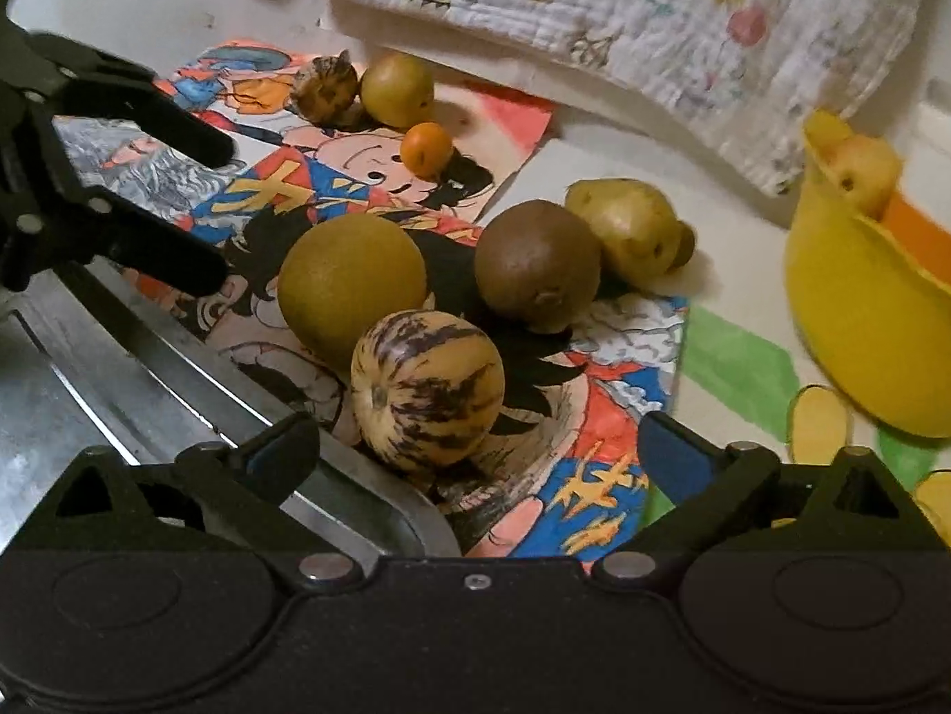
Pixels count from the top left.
- How far away from the viewer does the striped melon at pixel [428, 389] sit?
- around 14.8 cm
- Edge to edge, how wide is the striped melon at pixel [428, 389]?
- around 5.1 cm
- Who is nearer to the camera, the yellow-green fruit at pixel [396, 90] or the brown fruit at pixel [536, 267]?
- the brown fruit
- whats closer to the camera the potato at pixel [629, 229] or the round yellow fruit at pixel [352, 283]
- the round yellow fruit
